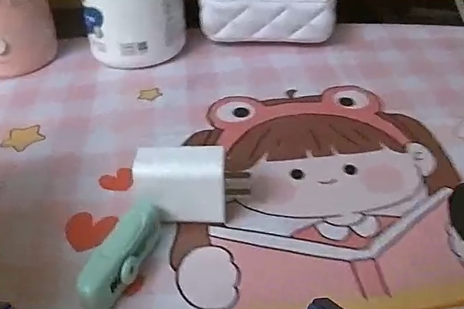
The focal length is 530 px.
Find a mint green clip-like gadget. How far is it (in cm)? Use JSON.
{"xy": [118, 260], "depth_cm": 27.3}
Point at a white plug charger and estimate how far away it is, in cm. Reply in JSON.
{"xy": [182, 185], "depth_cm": 30.0}
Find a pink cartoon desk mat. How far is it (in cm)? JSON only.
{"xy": [305, 61], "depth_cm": 46.9}
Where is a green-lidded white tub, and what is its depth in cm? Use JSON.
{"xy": [132, 5], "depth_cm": 44.0}
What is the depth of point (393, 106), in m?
0.40
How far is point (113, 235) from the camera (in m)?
0.29
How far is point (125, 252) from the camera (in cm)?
27.7
